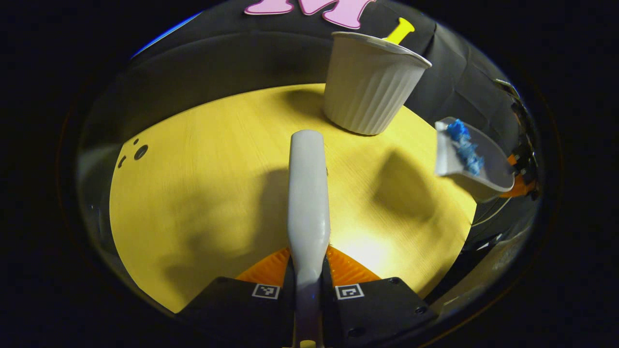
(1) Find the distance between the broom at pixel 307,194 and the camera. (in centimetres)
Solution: 11.7 cm
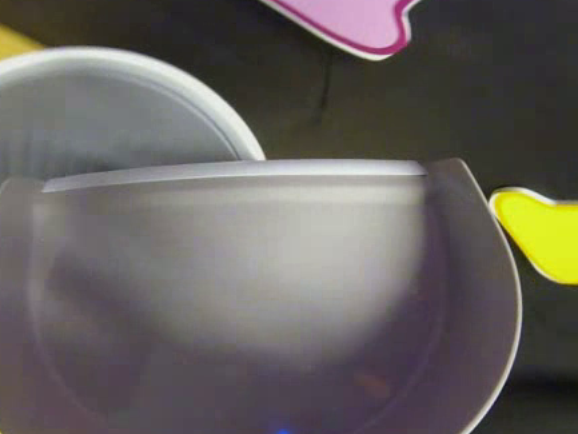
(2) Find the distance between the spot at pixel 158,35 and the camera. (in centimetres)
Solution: 32.7 cm
